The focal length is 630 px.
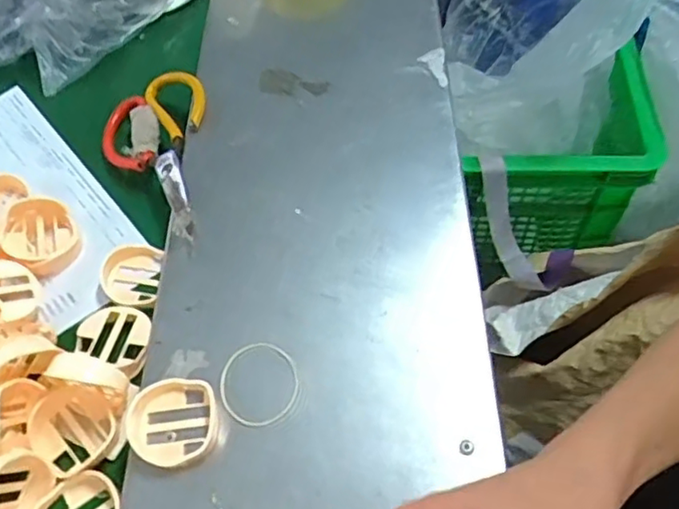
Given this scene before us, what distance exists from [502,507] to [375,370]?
18.2 cm

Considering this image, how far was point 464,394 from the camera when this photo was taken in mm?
415

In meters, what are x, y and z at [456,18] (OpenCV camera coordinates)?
(0.175, -0.355, 0.947)

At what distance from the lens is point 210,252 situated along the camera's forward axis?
0.48 m

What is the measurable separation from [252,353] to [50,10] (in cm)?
42.5

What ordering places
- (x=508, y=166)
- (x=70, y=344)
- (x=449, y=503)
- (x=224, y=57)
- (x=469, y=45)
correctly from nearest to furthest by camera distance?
(x=449, y=503) → (x=70, y=344) → (x=224, y=57) → (x=508, y=166) → (x=469, y=45)

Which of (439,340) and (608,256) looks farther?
(608,256)

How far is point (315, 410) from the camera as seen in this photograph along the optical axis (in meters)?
0.42

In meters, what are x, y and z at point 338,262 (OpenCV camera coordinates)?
(-0.001, 0.006, 0.481)

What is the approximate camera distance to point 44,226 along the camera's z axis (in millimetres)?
535

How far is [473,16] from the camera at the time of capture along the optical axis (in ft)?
3.06

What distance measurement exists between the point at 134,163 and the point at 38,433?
240 mm

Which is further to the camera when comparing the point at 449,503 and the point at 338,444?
the point at 338,444

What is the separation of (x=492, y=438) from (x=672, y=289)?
16.28 inches

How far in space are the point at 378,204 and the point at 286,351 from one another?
146 mm

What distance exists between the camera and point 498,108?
659mm

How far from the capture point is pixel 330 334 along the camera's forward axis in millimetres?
445

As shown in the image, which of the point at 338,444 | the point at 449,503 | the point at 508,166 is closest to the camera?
the point at 449,503

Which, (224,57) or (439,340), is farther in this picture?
(224,57)

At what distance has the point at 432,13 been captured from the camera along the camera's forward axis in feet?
2.08

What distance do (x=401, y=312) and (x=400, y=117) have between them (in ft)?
0.64

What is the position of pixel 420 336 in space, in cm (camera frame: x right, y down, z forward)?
(5.7, 5.7, 44.1)

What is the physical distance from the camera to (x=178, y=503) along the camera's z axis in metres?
0.39
